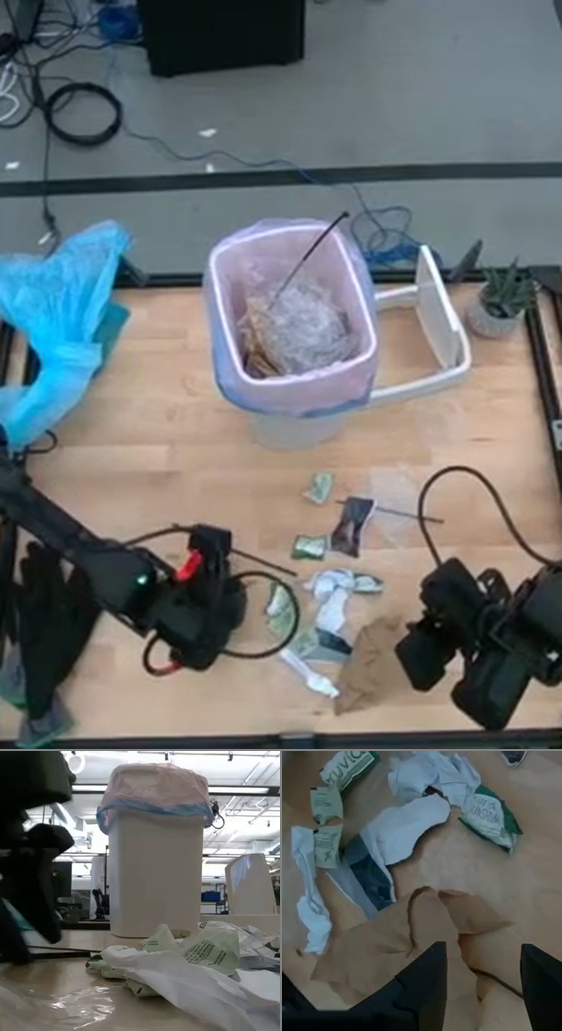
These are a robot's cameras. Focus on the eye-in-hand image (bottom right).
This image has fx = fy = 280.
Estimate how much forward motion is left before the fingertips draw level with the brown paper at pixel x=410, y=938.
[A] 74 millimetres
[B] 137 millimetres
A
